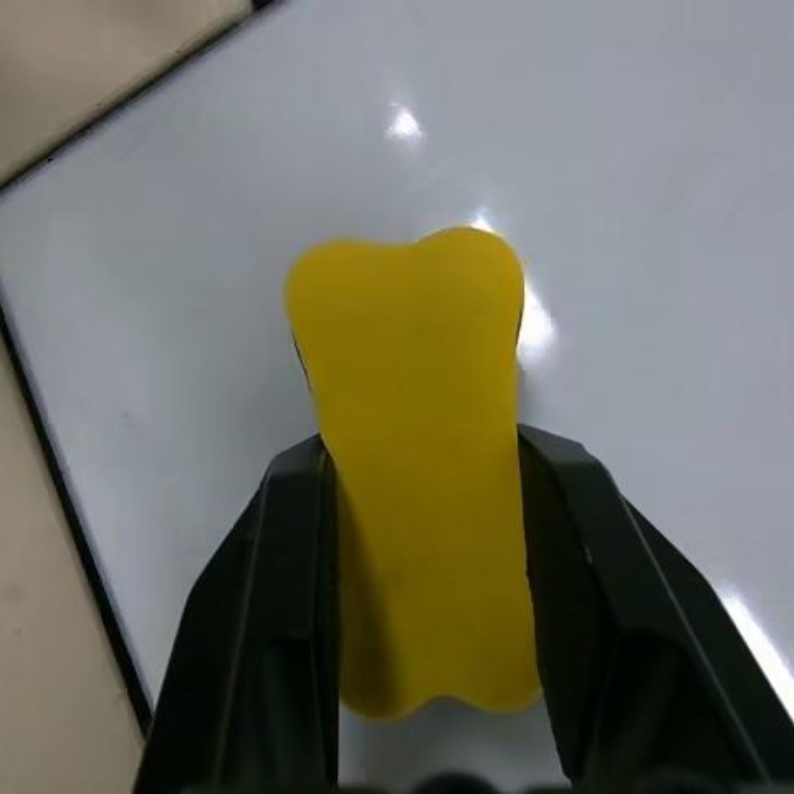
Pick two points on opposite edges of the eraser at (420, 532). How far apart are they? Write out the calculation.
Physical size: about 6.4 cm
Opposite edges: (401, 244), (432, 698)
Size in pixels = sqrt((432 - 401)^2 + (698 - 244)^2) = 455 px
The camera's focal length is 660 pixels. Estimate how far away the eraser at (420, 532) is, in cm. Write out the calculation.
Distance = focal length * physical size / size in pixels = 660 * 6.4 / 455 = 9.3 cm
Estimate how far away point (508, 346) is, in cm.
9.4
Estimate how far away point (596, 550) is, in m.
0.07
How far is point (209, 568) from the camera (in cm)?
7.0
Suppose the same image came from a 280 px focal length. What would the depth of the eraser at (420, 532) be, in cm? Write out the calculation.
Distance = focal length * physical size / size in pixels = 280 * 6.4 / 455 = 3.9 cm
